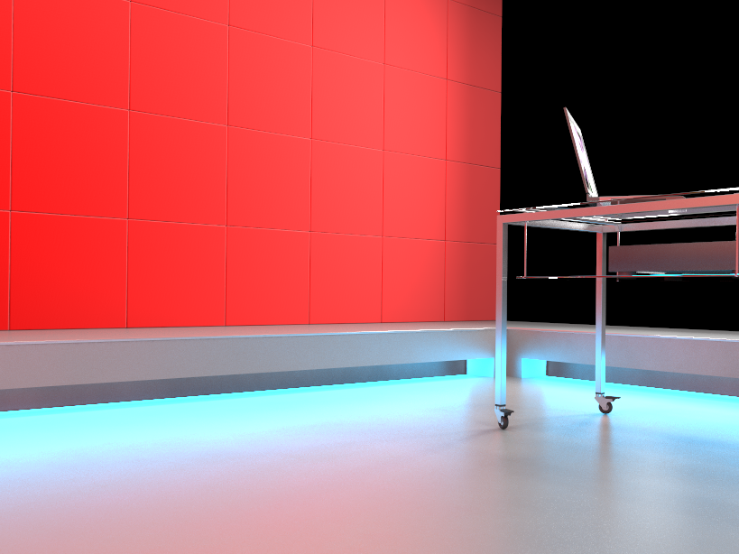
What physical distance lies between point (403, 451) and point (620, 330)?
7.02 feet

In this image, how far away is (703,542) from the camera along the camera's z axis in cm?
136

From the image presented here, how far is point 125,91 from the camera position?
12.2ft

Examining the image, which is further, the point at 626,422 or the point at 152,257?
the point at 152,257

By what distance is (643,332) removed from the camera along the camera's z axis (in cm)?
376

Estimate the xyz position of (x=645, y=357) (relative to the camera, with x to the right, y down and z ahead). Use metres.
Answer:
(1.21, 0.35, 3.47)

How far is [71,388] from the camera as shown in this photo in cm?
295

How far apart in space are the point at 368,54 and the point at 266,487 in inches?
131

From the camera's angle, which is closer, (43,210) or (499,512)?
(499,512)

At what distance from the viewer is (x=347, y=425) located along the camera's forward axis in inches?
101

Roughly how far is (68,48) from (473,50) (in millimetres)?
2554

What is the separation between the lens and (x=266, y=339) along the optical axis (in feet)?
10.6

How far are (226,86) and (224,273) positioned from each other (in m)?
0.93

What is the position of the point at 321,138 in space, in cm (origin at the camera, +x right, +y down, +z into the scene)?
(-26, -75, 438)

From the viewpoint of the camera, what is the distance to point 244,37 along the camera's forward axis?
409 centimetres

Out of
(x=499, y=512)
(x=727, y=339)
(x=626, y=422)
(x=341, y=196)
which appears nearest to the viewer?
(x=499, y=512)

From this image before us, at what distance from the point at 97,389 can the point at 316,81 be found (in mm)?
2124

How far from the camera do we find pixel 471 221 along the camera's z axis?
508 centimetres

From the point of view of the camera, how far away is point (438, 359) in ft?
12.5

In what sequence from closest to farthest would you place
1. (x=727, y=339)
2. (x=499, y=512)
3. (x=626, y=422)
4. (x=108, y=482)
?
(x=499, y=512), (x=108, y=482), (x=626, y=422), (x=727, y=339)

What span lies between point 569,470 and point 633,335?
176cm

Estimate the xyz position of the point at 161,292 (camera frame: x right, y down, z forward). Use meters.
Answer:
(-0.98, 0.07, 3.81)

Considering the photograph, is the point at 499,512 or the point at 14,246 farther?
the point at 14,246
